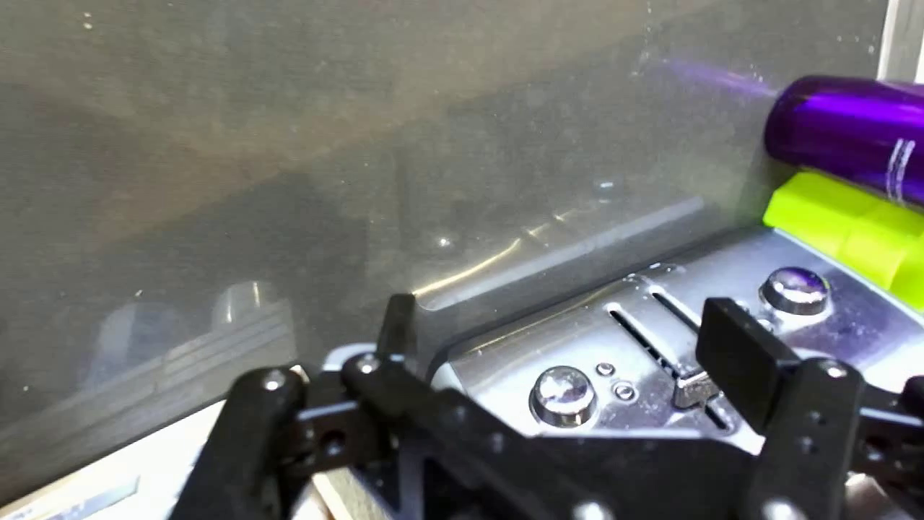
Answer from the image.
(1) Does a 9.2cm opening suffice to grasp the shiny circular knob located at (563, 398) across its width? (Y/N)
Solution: Y.
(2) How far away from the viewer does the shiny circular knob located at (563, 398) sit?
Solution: Around 31.2cm.
